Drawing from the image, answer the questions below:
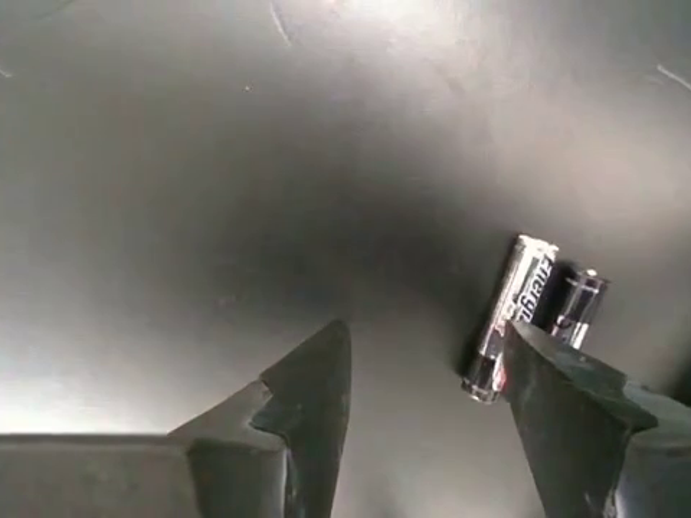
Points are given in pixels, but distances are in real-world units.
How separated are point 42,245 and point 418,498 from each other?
125 millimetres

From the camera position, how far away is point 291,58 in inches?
4.33

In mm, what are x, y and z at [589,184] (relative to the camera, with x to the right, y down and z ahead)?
(65, -20, 118)

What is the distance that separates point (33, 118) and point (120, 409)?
7.6 cm

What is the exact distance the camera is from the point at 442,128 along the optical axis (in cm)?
11.4

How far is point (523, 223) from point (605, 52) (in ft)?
0.153

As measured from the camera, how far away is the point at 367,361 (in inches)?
5.07

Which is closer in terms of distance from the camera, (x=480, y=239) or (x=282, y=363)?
(x=282, y=363)

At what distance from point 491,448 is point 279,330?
73 mm

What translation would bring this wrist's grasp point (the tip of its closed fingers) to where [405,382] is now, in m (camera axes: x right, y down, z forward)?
(-0.002, 0.016, 0.023)

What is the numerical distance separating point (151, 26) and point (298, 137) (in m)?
0.040

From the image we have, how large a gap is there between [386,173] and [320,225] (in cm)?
2.1

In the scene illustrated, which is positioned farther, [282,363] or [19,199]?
[19,199]

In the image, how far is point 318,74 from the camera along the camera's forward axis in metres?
0.111

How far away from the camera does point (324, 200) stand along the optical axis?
11.8 cm

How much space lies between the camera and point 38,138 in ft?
0.372

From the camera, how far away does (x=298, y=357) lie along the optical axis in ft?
0.271

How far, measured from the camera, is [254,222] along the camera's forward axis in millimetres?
119

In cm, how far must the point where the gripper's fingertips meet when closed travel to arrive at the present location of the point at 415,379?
2.7

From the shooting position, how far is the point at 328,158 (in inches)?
4.55

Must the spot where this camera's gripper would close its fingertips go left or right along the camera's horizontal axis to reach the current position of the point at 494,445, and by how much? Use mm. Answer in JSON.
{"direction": "right", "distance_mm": 26}

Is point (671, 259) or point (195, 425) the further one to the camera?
point (671, 259)

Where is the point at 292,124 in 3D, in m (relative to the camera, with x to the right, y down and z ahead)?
(-0.012, -0.032, 0.114)

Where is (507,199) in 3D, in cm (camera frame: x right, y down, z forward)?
(4.2, -1.6, 11.9)

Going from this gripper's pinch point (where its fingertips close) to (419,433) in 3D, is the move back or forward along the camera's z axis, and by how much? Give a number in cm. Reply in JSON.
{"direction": "forward", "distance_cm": 2.7}
